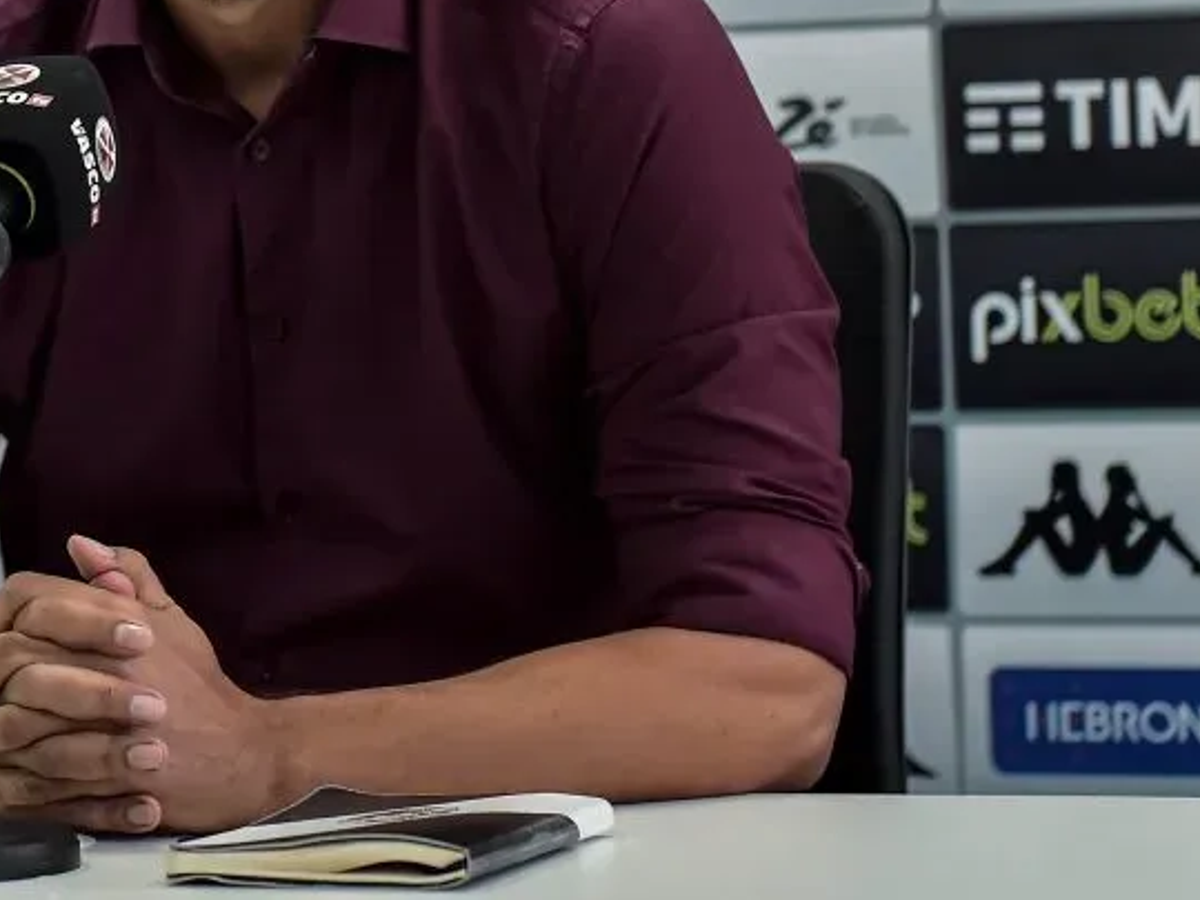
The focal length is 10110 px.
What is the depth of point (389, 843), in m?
3.517
